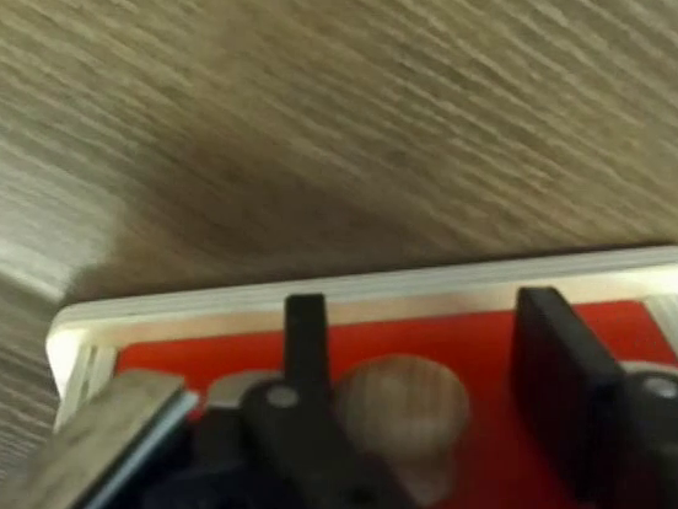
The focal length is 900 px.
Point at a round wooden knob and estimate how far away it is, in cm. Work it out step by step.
Pixel: (409, 410)
Edges: (360, 364), (455, 458)
Apparent size = √((455 - 360)² + (458 - 364)²) = 134 px
Actual size ≈ 2.4 cm
Depth = focal length · actual size / apparent size = 900 · 2.4 / 134 = 16.1 cm
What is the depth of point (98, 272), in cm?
20.9
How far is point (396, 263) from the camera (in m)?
0.206
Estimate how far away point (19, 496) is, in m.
0.103
